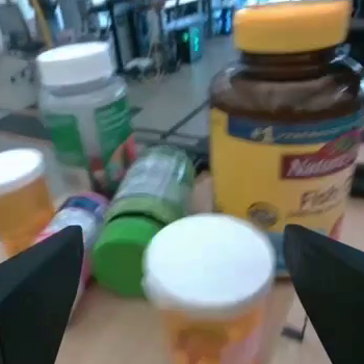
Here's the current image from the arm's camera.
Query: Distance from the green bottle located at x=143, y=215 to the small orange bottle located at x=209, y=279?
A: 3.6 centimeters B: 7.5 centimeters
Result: B
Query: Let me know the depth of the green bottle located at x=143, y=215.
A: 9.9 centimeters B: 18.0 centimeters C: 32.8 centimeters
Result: B
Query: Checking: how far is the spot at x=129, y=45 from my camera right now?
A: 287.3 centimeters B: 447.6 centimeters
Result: B
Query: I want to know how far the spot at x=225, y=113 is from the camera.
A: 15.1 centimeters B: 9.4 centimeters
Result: A
